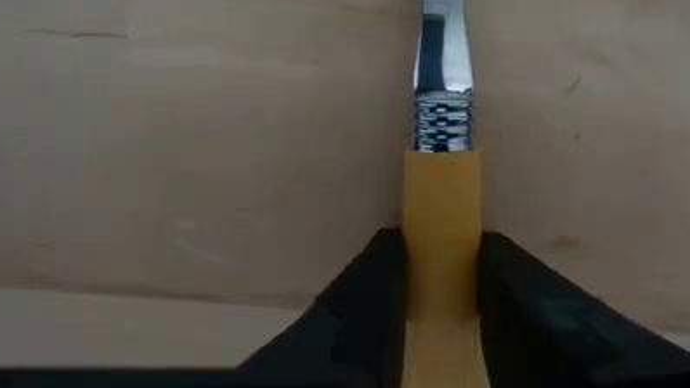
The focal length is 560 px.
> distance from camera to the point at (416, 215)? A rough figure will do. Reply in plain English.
Approximately 0.09 meters.
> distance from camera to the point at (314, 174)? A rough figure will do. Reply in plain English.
Approximately 0.10 meters.
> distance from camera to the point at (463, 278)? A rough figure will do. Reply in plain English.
Approximately 0.09 meters.
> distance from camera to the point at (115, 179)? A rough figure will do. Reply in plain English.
Approximately 0.10 meters.
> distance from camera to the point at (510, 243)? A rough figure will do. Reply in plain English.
Approximately 0.10 meters.
